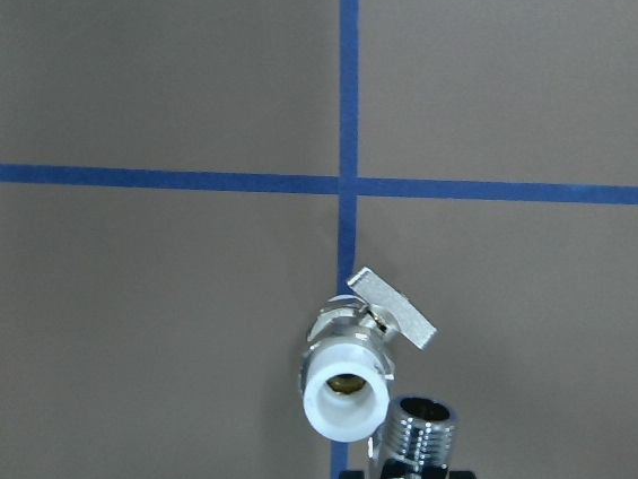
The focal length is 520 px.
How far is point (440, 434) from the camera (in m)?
0.14
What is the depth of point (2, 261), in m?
0.29
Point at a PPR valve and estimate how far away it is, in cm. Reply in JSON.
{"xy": [347, 365], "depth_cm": 20.5}
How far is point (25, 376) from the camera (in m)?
0.30
